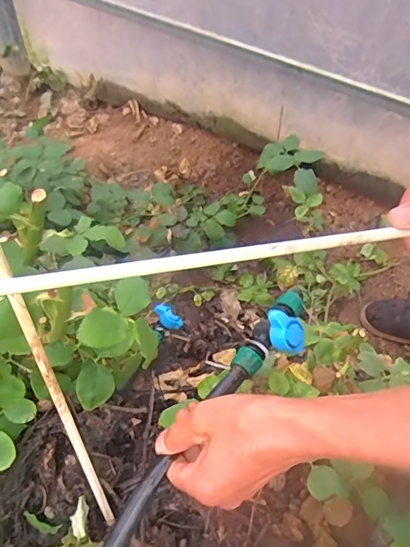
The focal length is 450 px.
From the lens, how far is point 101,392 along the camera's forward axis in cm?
42.1

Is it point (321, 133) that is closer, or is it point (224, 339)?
point (224, 339)

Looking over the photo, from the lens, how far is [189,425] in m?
0.324

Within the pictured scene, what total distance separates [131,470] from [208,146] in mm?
873

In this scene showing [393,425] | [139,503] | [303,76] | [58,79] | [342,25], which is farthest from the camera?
[342,25]

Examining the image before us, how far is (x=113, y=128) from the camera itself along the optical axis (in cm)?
116.7

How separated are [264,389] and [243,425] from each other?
160 mm

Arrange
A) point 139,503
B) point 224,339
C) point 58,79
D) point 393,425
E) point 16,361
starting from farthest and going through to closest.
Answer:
point 58,79, point 224,339, point 16,361, point 139,503, point 393,425

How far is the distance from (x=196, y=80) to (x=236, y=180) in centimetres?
24.1

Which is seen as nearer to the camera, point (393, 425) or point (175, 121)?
point (393, 425)

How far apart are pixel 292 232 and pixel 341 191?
0.159m

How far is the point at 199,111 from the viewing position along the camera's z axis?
42.96 inches

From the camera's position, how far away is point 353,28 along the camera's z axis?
175.5cm

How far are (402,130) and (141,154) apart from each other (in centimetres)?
59.4

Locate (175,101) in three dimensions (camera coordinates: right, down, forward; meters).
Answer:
(-0.072, -0.416, 1.117)

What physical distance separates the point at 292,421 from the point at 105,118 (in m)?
1.072

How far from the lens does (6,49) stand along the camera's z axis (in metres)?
1.123

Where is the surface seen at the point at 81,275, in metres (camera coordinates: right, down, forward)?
(-0.066, 0.001, 0.237)

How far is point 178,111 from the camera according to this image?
110.4 centimetres

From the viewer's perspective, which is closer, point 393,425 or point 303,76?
point 393,425

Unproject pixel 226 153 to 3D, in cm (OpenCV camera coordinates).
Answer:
(5.1, -29.5, 113.3)

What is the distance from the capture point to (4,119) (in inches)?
43.87

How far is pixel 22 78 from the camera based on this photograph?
46.33 inches
